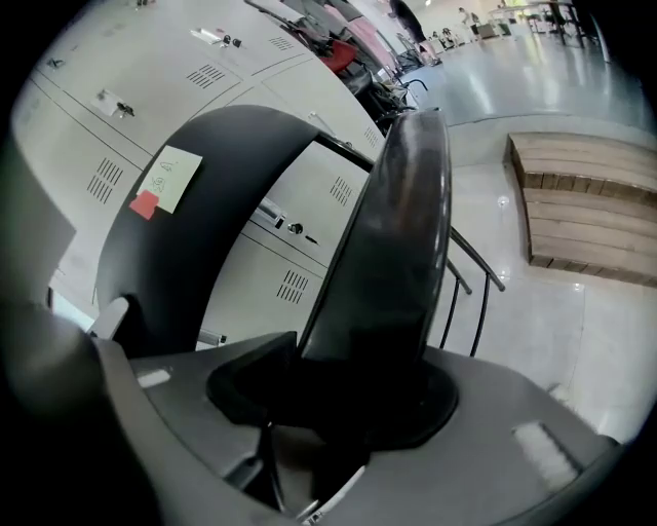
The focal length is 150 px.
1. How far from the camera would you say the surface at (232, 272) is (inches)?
10.3 inches
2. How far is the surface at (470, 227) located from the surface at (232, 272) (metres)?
0.997 metres
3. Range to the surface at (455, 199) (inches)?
29.6 inches
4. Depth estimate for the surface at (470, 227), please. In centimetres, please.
64.2 centimetres
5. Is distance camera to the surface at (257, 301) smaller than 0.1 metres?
no
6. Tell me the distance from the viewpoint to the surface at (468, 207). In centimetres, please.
67.5 centimetres
